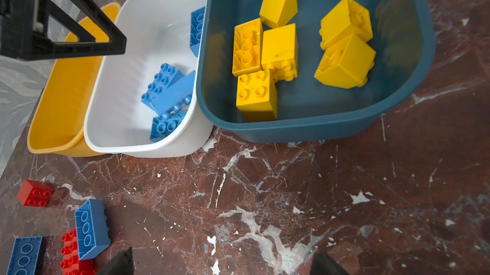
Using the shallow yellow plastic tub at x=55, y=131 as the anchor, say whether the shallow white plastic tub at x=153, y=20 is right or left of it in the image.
right
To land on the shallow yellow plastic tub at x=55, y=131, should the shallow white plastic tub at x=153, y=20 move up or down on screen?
down
